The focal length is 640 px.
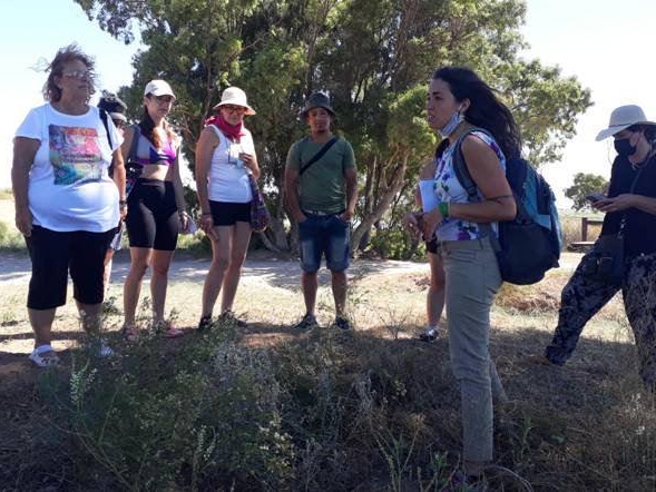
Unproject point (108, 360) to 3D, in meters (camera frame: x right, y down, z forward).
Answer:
(-1.05, 0.55, 3.12)

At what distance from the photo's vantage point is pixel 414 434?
322cm

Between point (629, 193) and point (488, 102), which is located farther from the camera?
point (629, 193)

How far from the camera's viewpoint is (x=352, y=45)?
13624 millimetres

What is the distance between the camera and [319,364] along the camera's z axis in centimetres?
379

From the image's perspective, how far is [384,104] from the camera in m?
12.8

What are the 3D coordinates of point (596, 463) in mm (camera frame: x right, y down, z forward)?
(1275, 1034, 3027)

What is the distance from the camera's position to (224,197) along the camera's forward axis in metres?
4.81

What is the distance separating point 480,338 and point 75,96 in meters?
2.79

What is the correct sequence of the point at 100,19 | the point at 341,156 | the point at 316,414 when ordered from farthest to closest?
the point at 100,19 → the point at 341,156 → the point at 316,414

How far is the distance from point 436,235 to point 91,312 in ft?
7.66

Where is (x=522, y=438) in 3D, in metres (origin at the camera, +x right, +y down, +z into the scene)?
(0.98, 0.96, 3.20)

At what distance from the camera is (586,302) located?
399 cm

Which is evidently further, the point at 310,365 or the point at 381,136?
the point at 381,136

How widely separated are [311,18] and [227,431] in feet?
37.2

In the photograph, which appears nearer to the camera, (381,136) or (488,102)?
(488,102)

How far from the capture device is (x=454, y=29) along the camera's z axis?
13538 mm

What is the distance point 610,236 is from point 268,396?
2.24 m

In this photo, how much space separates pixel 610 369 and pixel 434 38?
10.8 m

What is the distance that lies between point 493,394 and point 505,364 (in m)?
0.81

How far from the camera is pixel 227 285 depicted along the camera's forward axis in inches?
196

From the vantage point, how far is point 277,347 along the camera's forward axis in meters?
4.11

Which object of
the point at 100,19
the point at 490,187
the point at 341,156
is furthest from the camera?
the point at 100,19
